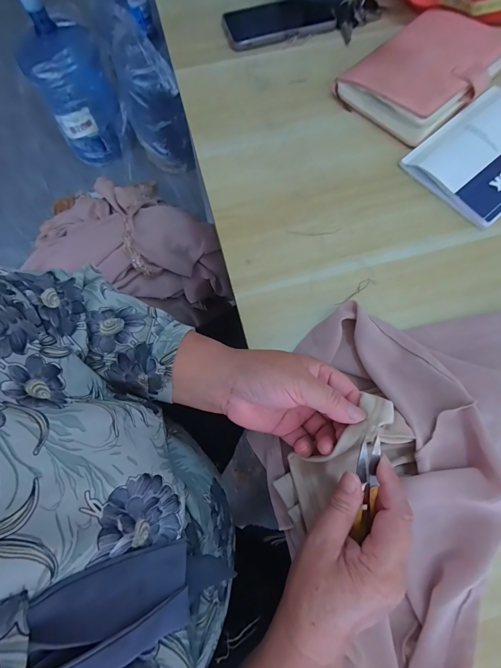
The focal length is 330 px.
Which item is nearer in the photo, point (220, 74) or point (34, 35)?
point (220, 74)

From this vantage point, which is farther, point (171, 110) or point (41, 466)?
point (171, 110)

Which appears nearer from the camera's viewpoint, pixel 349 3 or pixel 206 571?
pixel 206 571

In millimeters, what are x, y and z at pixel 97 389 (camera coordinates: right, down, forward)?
(-131, 48, 279)

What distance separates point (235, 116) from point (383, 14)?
0.314 metres

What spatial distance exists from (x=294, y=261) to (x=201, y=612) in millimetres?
373

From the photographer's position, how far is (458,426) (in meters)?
0.292

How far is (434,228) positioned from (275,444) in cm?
32.7

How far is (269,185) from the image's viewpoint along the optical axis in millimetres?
426

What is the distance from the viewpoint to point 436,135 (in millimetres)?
443

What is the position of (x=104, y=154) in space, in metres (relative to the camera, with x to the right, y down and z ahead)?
(-0.571, -0.705, 1.312)

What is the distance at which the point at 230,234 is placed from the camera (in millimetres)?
412

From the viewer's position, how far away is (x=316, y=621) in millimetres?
202

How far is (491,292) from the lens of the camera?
387mm

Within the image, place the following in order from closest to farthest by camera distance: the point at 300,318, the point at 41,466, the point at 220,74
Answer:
the point at 41,466, the point at 300,318, the point at 220,74

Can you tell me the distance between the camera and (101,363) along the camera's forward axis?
0.939 ft

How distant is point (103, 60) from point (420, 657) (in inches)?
60.93

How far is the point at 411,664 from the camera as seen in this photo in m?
0.259

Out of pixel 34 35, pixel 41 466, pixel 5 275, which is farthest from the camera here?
pixel 34 35

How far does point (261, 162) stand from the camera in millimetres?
435

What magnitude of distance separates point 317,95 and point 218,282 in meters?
0.314

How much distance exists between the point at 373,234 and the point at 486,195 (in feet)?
0.475

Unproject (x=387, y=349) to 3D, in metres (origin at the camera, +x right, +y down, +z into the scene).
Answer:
(0.143, 0.016, 0.340)
